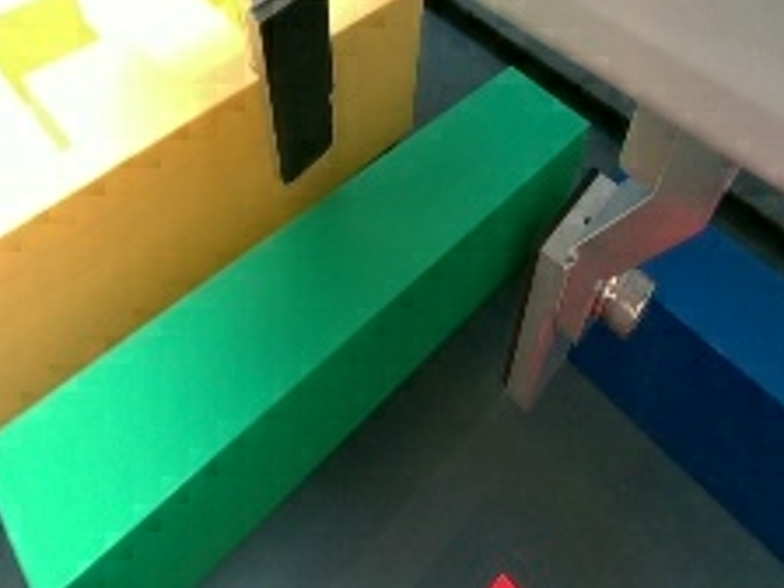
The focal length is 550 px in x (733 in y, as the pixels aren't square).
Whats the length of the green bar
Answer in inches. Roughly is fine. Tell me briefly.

Maybe 8 inches.

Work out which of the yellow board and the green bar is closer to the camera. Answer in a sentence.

The green bar is the nearer one.

